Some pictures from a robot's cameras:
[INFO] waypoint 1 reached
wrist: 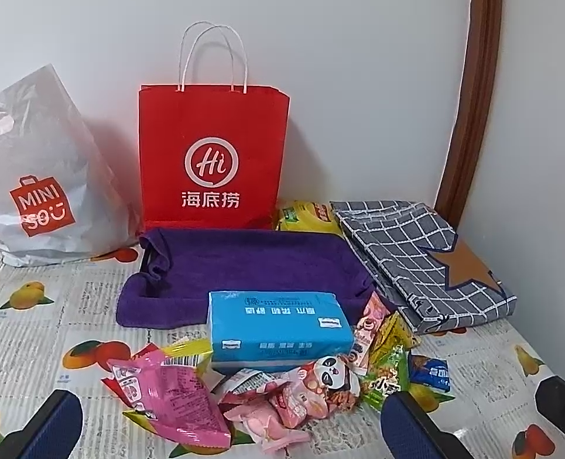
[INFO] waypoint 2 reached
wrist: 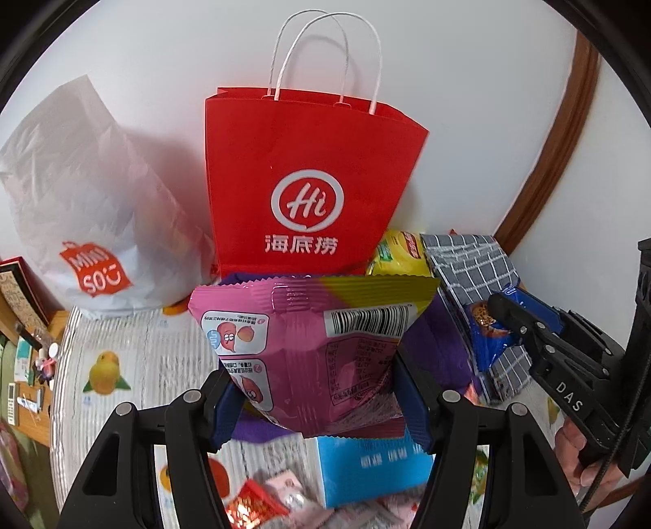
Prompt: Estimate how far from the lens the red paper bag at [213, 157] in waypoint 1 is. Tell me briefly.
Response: Somewhere near 0.56 m.

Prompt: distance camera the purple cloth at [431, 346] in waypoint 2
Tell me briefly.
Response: The camera is 0.35 m from the purple cloth at [431, 346] in waypoint 2.

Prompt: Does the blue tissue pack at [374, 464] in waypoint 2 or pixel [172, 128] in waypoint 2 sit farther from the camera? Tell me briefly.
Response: Pixel [172, 128] in waypoint 2, it's more distant.

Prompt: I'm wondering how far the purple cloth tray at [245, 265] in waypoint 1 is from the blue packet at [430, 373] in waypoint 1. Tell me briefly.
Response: My estimate is 0.33 m.

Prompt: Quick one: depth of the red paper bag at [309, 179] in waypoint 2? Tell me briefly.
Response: It's about 0.25 m away.

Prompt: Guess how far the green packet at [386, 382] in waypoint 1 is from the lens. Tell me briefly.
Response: Looks like 0.35 m.

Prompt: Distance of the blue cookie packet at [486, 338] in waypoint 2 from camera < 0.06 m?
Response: No

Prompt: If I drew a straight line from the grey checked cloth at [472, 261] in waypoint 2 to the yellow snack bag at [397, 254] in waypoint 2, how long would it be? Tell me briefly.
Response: About 0.19 m apart.

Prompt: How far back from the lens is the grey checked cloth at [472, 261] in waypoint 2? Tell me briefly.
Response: 0.45 m.

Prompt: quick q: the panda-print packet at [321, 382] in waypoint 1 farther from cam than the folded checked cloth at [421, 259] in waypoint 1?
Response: No

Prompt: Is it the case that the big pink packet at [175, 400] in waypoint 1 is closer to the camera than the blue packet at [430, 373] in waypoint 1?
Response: Yes

